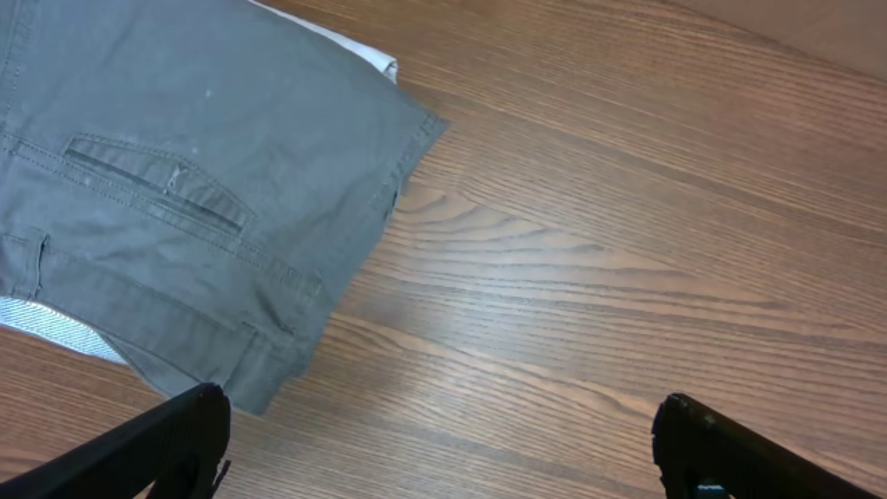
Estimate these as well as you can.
Q: If the hand keeps moving straight where it points, how far until the fingertips are level with the grey cloth seen at (x=214, y=146)? Use centimetres. Tell me briefly.
A: Close to 23.9cm.
Q: The grey cloth seen at (x=214, y=146), left or right of the fingertips, and how much? Use centimetres. Tell me briefly.
A: For the grey cloth seen at (x=214, y=146): 16.0cm to the left.
